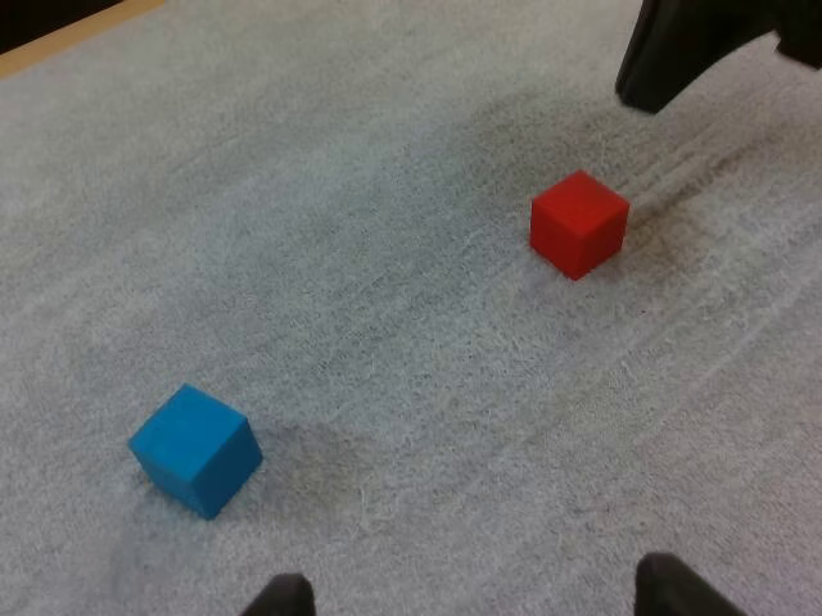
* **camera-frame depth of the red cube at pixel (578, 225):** 283 mm
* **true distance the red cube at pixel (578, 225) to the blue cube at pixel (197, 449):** 151 mm
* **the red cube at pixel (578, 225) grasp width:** 37 mm
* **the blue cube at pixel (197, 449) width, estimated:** 35 mm
